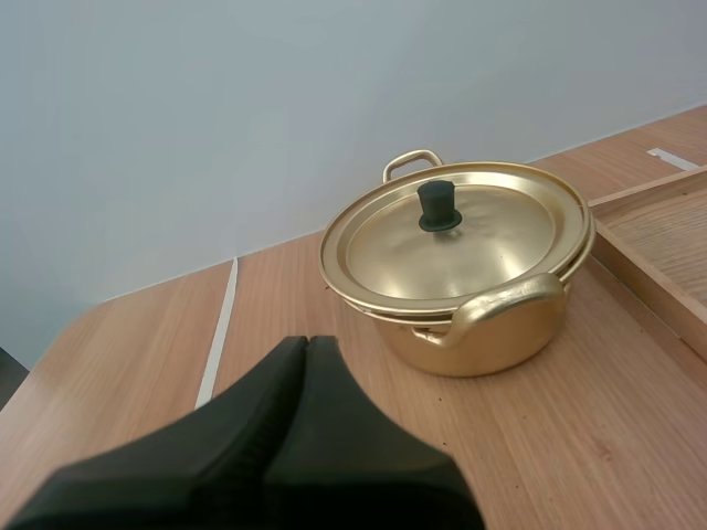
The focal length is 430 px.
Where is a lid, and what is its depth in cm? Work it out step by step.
Location: (447, 232)
Opposite edges: (327, 281), (574, 189)
Size in the image = √((574 − 327)² + (281 − 189)²) = 264 px
True size ≈ 16.7 cm
Depth = focal length × true size ÷ size in the image = 430 × 16.7 ÷ 264 = 27.2 cm
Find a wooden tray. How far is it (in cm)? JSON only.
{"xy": [652, 225], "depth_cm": 32.2}
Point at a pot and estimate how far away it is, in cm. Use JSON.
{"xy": [460, 256], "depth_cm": 24.9}
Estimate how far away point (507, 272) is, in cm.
23.1
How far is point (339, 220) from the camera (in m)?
0.33
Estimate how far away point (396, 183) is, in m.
0.35
